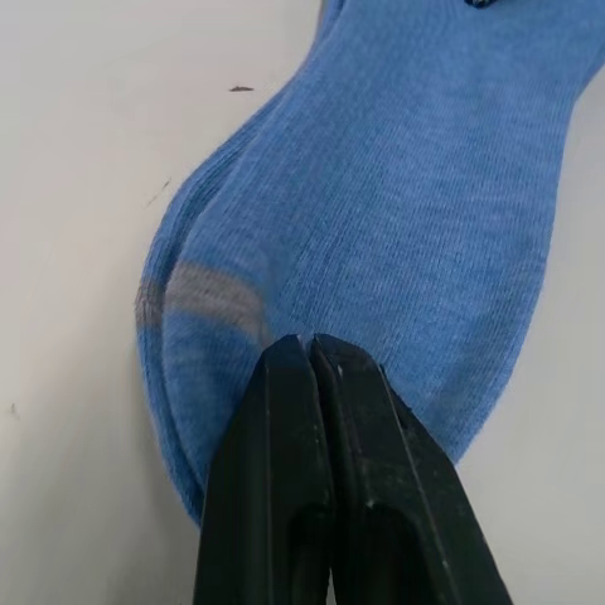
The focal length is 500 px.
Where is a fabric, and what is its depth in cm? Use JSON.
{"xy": [376, 214], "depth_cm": 11.8}
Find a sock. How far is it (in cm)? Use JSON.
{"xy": [207, 179], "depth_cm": 11.3}
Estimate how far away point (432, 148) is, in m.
0.131
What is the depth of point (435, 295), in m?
0.111
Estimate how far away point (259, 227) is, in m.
0.104
